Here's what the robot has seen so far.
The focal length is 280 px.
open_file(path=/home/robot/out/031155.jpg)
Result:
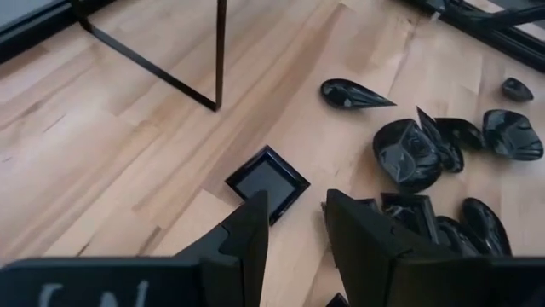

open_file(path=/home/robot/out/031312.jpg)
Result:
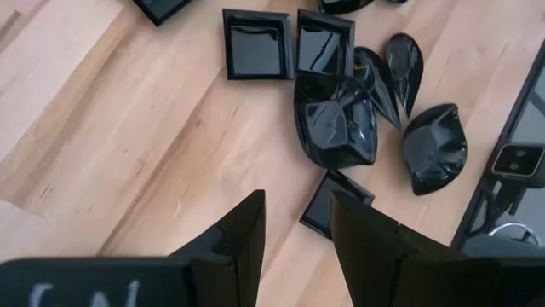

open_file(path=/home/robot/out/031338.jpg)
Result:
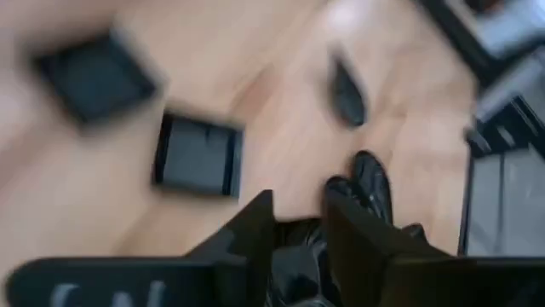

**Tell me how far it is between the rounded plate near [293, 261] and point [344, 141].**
approx. 0.147 m

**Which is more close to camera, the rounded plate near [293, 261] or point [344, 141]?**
the rounded plate near [293, 261]

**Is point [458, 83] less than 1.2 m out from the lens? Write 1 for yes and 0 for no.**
1

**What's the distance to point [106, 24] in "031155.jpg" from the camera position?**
approx. 0.344 m

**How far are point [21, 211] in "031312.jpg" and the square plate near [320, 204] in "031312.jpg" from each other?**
approx. 0.247 m

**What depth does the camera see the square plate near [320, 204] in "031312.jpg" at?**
approx. 0.272 m

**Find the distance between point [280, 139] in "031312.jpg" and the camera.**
approx. 0.269 m

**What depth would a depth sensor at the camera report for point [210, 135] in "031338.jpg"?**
approx. 0.219 m

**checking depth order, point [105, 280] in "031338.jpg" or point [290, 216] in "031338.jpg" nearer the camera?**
point [105, 280] in "031338.jpg"

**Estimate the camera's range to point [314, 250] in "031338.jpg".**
approx. 0.233 m

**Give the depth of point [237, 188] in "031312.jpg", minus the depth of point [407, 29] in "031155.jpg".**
-0.238 m

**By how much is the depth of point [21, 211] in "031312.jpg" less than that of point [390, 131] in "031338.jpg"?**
0.146 m

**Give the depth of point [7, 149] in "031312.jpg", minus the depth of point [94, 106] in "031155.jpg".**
-0.082 m

